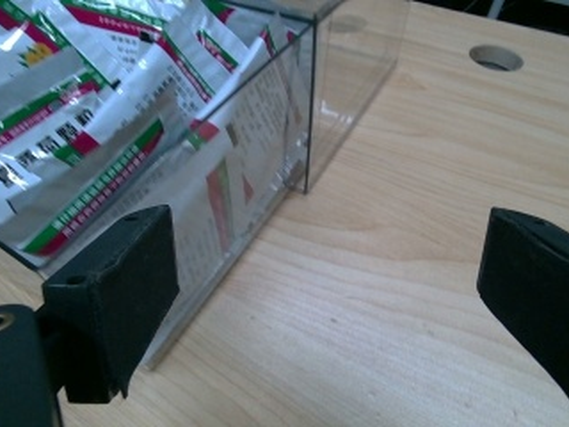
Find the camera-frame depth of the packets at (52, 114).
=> It's 0.150m away.
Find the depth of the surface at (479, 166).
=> It's 0.265m away.
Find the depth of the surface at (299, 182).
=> It's 0.246m away.
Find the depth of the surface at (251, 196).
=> It's 0.193m away.
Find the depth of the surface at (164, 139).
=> It's 0.139m away.
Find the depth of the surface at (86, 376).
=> It's 0.066m away.
